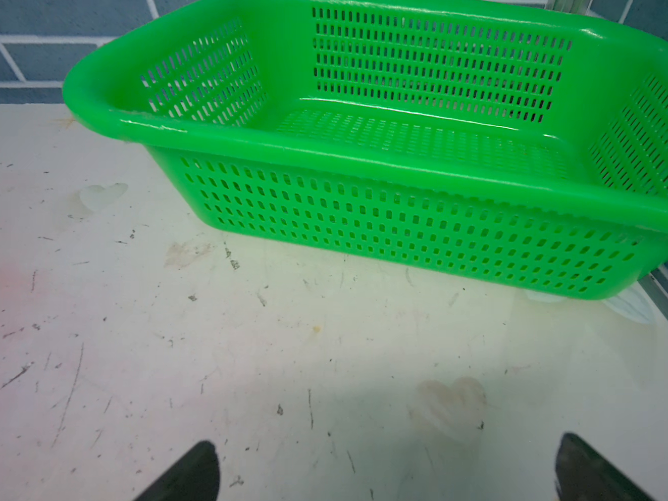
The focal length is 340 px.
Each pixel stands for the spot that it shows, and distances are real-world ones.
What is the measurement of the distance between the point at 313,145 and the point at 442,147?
0.648 ft

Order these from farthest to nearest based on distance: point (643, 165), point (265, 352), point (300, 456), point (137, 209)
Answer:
point (137, 209)
point (643, 165)
point (265, 352)
point (300, 456)

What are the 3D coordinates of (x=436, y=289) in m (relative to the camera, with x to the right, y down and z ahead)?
(0.067, 0.024, 0.214)

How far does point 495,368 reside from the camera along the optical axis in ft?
0.584

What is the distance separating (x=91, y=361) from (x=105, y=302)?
1.46 inches

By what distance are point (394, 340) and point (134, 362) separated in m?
0.140

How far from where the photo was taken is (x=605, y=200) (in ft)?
0.433

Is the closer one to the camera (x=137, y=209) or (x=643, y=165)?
(x=643, y=165)

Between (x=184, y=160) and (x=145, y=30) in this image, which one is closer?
(x=184, y=160)

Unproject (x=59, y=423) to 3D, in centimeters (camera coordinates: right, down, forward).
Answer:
(-12.8, 7.7, 18.1)

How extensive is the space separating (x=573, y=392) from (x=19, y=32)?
1.824 feet

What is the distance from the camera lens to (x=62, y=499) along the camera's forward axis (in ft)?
0.525

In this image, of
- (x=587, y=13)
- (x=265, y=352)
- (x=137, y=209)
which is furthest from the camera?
(x=587, y=13)

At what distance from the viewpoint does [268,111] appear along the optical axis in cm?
35.7

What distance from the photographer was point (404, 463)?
0.505ft

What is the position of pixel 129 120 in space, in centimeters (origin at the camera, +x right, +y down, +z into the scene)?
(-9.6, -5.8, 17.9)

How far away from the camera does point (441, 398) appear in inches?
6.72

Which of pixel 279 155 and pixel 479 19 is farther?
pixel 479 19

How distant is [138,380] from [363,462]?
122mm

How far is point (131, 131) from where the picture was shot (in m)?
0.180

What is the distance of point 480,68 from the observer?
307 millimetres

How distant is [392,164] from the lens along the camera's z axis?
155mm

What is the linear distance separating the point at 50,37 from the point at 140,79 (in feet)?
0.811
